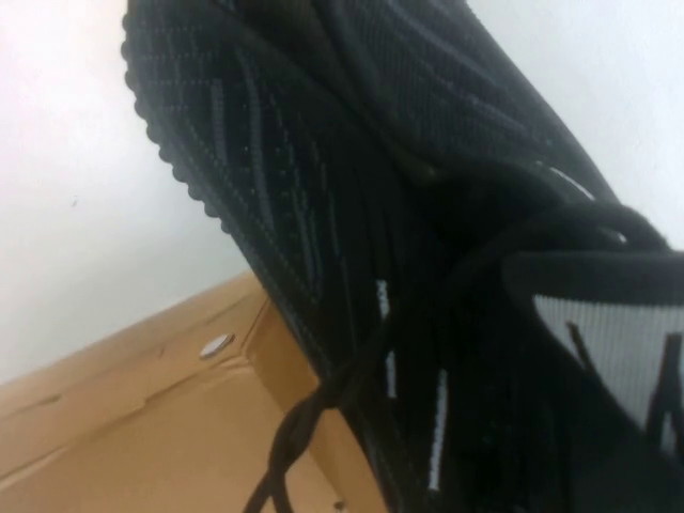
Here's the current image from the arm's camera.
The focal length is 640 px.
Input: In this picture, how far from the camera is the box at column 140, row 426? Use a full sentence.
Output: The camera's distance to the box at column 140, row 426 comes out to 0.455 m.
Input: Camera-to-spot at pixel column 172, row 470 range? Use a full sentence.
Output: The range from the camera to the spot at pixel column 172, row 470 is 0.446 m.
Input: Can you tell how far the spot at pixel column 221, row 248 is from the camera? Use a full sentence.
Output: The depth of the spot at pixel column 221, row 248 is 0.566 m.
